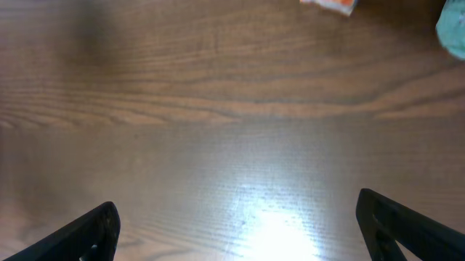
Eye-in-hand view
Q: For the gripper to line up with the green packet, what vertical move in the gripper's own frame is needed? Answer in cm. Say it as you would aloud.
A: Up: seven centimetres
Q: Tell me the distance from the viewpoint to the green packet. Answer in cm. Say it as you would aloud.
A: Eighteen centimetres
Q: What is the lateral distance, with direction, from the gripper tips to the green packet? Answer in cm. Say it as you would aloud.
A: Right: seventeen centimetres
